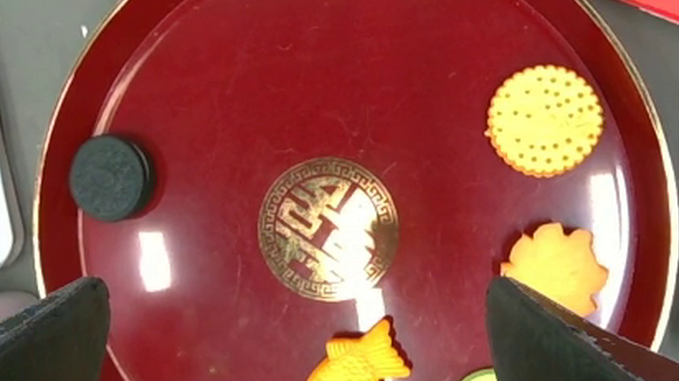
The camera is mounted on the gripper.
On a centred gripper, which side is a bumper pad against the orange cookie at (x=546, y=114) least needed, right or left? Left.
Would the orange cookie mostly fit inside a crop of the image's left half? No.
